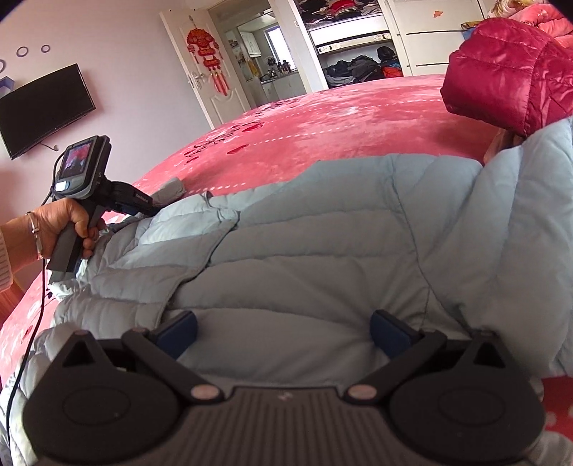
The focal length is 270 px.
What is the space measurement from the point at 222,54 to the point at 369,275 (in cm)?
325.9

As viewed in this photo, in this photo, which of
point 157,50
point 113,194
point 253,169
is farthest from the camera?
point 157,50

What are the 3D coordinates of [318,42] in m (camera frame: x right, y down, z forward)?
(0.278, -1.836, 1.824)

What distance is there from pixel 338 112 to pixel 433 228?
512 millimetres

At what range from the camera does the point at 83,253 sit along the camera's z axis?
272mm

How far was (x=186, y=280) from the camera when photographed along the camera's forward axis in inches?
7.21

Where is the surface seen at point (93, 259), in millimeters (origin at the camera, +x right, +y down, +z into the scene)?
(-248, 10, 277)

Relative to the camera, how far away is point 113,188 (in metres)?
0.287

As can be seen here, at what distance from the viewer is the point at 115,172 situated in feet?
5.172

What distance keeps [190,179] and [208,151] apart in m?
0.237

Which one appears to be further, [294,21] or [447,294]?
[294,21]

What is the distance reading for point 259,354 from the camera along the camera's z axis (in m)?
0.123

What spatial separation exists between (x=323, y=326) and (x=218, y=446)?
95 millimetres

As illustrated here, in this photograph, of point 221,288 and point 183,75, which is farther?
point 183,75

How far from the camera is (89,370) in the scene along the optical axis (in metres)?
0.052

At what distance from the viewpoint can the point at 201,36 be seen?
6.783 ft

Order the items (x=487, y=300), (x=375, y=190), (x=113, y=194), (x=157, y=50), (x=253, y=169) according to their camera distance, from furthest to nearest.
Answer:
(x=157, y=50), (x=253, y=169), (x=113, y=194), (x=375, y=190), (x=487, y=300)

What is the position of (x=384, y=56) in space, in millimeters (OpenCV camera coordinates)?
(890, -1782, 1847)

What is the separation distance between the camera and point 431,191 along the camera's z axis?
16.1 centimetres

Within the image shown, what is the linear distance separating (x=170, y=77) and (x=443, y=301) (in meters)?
2.632

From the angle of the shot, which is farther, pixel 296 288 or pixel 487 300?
pixel 296 288

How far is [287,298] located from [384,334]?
6.0cm

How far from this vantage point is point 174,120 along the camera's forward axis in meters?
1.999
